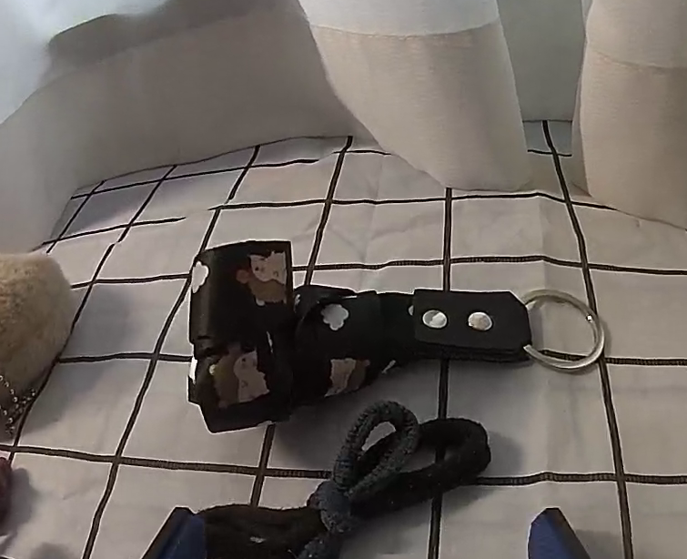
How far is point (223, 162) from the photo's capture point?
27.9cm

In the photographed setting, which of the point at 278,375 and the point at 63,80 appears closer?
the point at 278,375

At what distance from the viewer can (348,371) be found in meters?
0.145

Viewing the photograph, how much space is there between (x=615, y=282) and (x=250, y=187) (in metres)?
0.159

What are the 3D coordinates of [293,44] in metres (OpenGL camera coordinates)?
(-0.024, 0.111, -0.247)

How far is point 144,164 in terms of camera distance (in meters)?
0.293

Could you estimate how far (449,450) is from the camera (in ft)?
0.439

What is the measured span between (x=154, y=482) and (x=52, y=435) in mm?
49

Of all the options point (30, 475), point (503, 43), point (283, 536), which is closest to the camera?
point (283, 536)

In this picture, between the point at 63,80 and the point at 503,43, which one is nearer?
the point at 503,43

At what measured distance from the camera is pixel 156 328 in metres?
0.193

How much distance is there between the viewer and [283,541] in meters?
0.118

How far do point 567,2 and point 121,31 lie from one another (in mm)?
211

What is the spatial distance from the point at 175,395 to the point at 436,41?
14.3 cm

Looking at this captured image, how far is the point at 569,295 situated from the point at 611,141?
6.2 cm

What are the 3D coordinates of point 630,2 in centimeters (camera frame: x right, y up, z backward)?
(8.3, 8.8, -13.8)

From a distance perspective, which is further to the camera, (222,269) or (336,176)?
(336,176)

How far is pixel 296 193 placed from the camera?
23.8 cm

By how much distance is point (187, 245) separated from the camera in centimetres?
22.6

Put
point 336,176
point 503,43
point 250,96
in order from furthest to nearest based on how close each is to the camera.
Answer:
point 250,96
point 336,176
point 503,43

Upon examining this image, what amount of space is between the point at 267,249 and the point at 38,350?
10.5cm

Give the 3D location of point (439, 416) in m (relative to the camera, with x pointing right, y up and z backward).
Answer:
(0.026, -0.037, -0.146)

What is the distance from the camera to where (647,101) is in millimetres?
157
